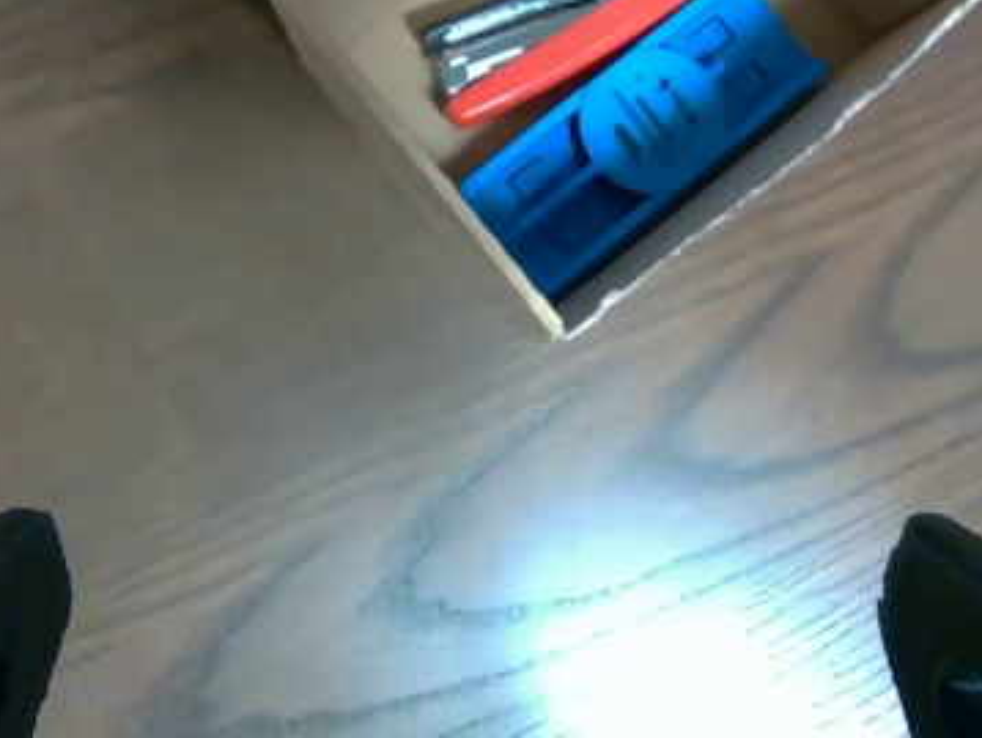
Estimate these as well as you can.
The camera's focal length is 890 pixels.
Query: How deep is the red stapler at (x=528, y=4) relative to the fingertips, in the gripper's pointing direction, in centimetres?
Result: 27.4cm.
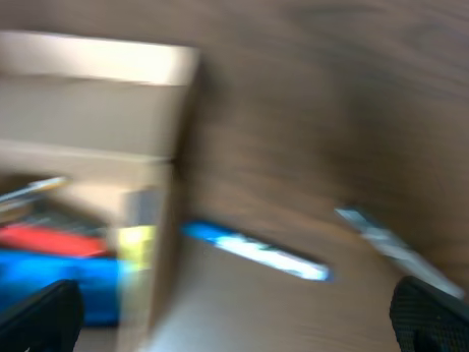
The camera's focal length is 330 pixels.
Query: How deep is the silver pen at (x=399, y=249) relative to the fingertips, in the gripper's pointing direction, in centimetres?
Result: 19.2cm.
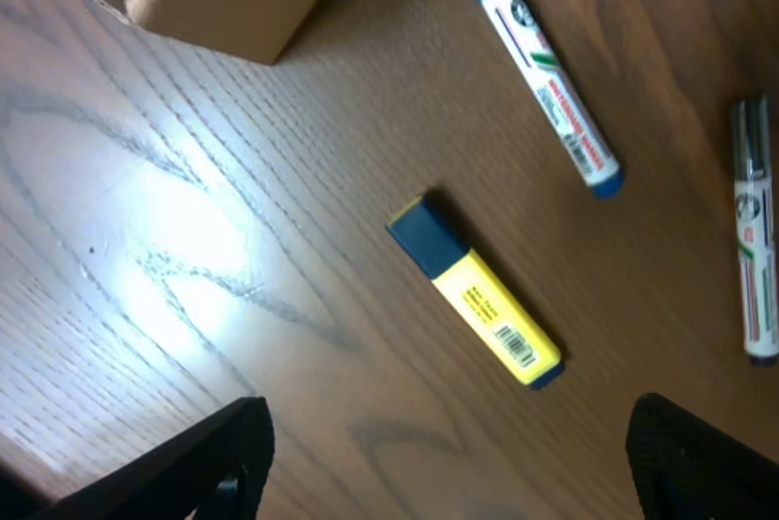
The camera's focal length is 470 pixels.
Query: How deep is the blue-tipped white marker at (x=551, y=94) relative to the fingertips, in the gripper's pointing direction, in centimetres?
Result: 13.9cm.
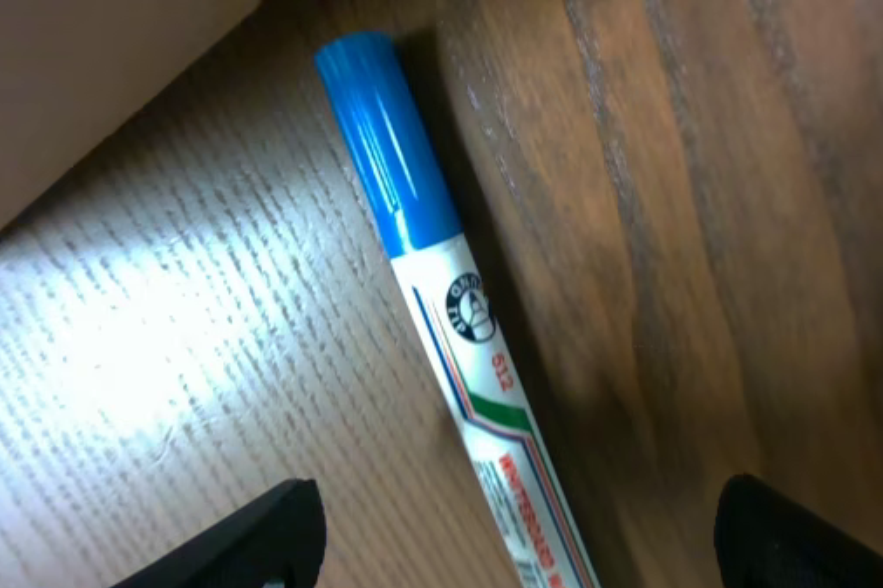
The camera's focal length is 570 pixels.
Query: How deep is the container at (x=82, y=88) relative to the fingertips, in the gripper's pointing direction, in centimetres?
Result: 2.7cm.
